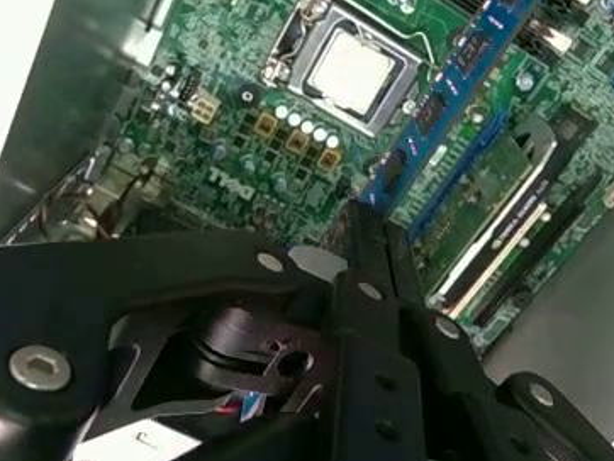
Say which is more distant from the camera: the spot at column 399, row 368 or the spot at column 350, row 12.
spot at column 350, row 12
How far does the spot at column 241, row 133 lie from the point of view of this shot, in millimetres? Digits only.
354
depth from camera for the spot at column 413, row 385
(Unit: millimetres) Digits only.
97
